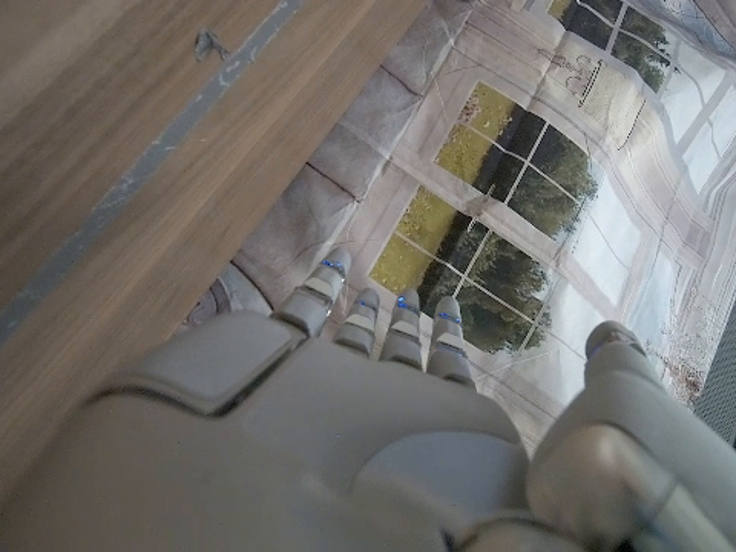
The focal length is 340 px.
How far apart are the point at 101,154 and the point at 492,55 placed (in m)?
0.558

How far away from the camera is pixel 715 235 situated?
2.075 feet

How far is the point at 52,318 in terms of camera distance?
8.68 inches

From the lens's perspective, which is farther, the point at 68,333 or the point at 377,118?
the point at 377,118

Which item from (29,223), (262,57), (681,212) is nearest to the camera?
(29,223)

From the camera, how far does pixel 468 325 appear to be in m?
0.494

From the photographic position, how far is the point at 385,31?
449 mm

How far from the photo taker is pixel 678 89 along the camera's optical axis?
55.7 cm

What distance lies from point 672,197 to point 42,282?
887 millimetres

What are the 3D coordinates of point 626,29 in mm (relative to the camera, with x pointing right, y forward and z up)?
(478, 578, 422)

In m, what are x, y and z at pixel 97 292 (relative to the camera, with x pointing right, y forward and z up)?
(-0.166, 0.243, -0.010)

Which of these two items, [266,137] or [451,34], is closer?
[266,137]

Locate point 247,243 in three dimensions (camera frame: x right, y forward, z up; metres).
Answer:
(-0.152, 0.478, 0.039)

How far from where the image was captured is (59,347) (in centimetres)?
24.4

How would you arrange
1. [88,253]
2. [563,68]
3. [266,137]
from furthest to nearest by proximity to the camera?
[563,68] → [266,137] → [88,253]

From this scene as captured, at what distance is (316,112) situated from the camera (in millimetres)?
405

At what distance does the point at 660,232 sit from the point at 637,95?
241mm

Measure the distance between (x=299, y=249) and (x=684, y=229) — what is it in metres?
0.761

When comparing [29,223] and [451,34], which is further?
[451,34]

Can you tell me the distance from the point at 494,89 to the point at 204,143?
457 millimetres

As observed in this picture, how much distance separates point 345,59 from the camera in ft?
1.251

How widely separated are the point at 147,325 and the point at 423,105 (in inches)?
17.46

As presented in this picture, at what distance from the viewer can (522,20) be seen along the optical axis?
1.827ft
